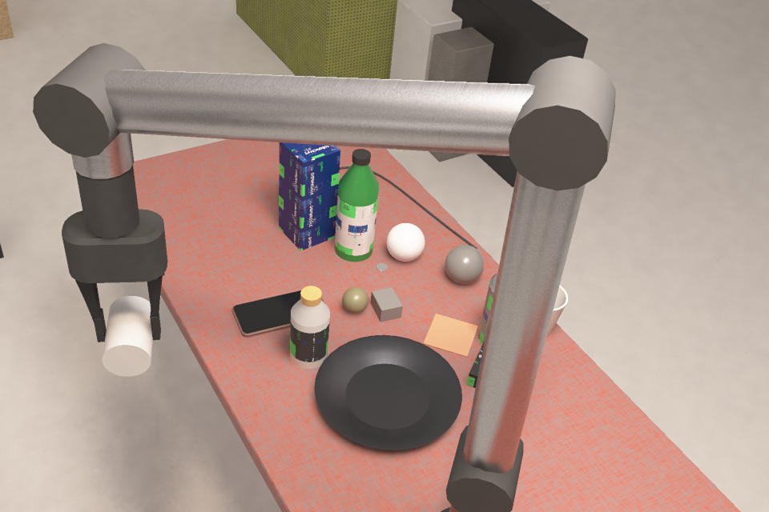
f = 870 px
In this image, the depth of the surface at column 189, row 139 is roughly 3.09m.
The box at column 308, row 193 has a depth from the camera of 1.44m.
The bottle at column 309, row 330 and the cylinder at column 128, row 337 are 0.34m apart.
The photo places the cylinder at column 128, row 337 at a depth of 0.98m.
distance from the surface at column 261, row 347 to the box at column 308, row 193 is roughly 0.27m
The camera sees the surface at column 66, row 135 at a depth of 0.79m.
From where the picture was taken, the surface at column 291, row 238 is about 1.53m away.
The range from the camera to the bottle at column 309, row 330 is 1.26m.
